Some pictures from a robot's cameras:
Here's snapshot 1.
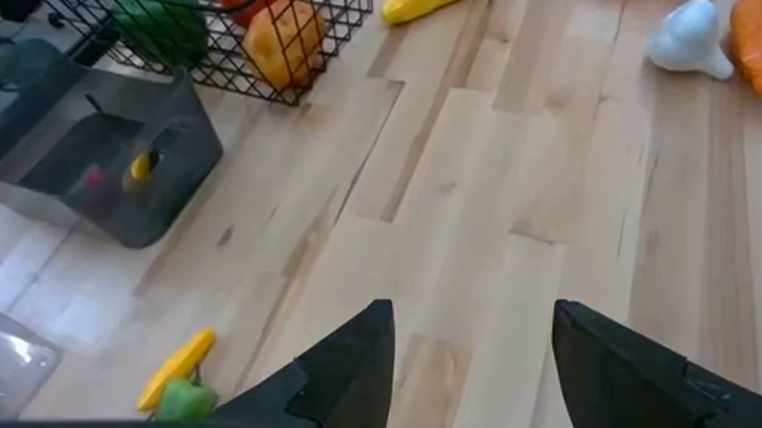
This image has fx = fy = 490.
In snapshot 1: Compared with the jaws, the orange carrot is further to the right in the image.
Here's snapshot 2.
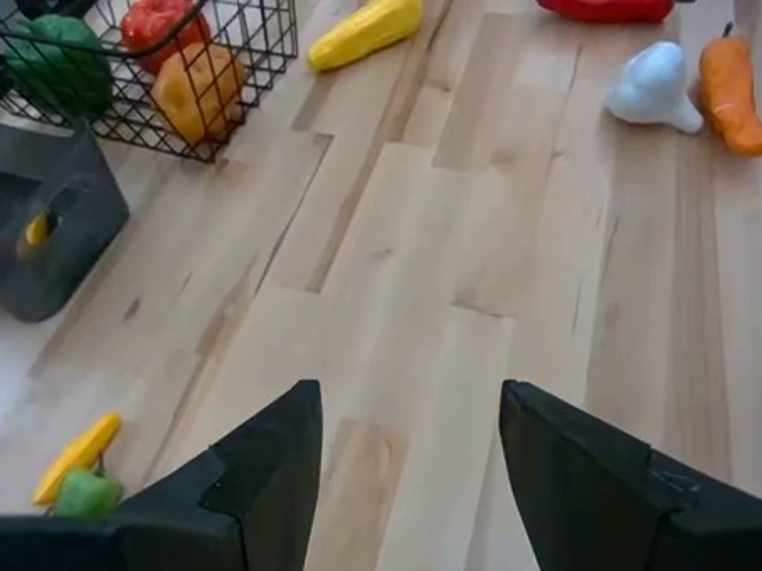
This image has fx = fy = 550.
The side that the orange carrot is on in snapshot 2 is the right.
